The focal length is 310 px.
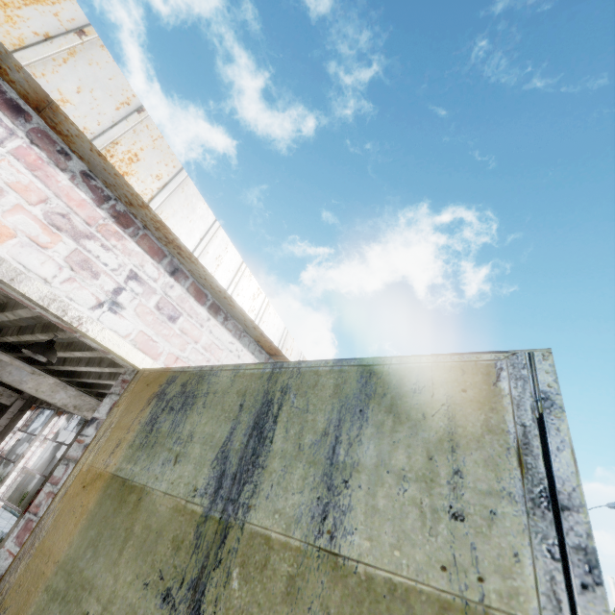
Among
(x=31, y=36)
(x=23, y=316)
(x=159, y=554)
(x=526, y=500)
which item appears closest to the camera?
(x=526, y=500)

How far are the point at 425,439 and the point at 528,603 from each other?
0.44 meters

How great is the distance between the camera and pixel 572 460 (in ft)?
2.80

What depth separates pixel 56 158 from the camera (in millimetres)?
2199

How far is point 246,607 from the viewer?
1.04 meters

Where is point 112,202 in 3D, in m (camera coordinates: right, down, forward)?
(-1.59, -0.86, 2.52)

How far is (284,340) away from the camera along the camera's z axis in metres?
4.03

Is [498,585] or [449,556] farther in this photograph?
[449,556]

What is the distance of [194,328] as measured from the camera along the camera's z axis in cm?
311

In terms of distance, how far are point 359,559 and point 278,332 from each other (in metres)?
3.04

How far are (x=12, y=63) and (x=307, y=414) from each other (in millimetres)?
2722

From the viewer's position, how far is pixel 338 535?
3.39 ft

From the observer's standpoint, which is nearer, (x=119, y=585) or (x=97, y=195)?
(x=119, y=585)

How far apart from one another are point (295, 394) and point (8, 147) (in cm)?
241

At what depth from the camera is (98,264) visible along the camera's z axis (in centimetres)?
238

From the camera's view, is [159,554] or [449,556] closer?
[449,556]

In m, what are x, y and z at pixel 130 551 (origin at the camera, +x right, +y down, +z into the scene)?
(-0.83, 1.14, 1.44)

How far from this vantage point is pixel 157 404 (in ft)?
6.92

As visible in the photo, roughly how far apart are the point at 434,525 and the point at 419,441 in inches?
9.7

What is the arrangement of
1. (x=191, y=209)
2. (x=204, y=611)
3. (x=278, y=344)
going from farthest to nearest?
(x=278, y=344) > (x=191, y=209) > (x=204, y=611)

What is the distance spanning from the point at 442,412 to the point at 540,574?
0.46m

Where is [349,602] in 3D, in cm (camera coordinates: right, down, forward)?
(12, 87, 91)

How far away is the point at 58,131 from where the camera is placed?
218 centimetres
